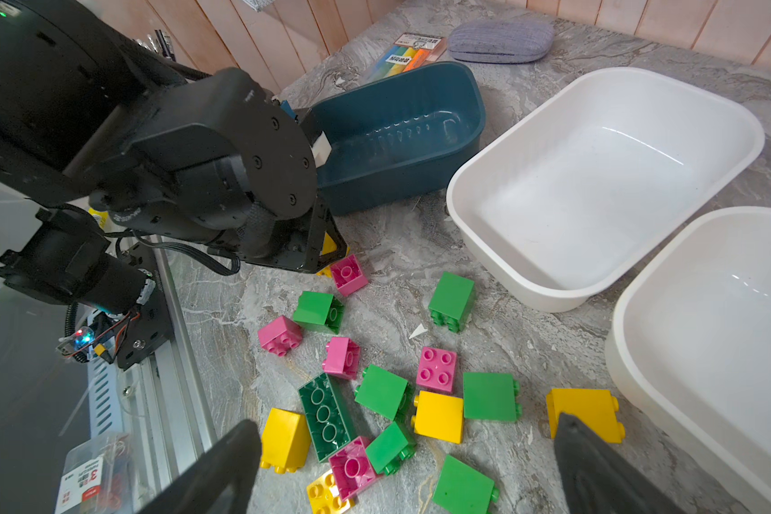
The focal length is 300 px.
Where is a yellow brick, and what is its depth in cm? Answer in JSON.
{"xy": [285, 434], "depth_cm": 25.7}
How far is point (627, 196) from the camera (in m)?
0.306
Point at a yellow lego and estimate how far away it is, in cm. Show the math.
Location: (437, 422)
Edges: (416, 412), (462, 421)
Size in the image = √((462 - 416)² + (421 - 412)²) = 47 px
Physical size ≈ 3.9 cm
Depth = focal length · physical size / size in the image = 300 · 3.9 / 47 = 24.9 cm
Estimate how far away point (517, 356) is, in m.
0.268
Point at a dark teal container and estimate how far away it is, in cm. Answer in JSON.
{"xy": [404, 126], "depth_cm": 44.7}
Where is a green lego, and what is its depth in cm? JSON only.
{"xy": [464, 494], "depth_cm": 22.0}
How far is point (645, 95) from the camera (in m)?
0.304
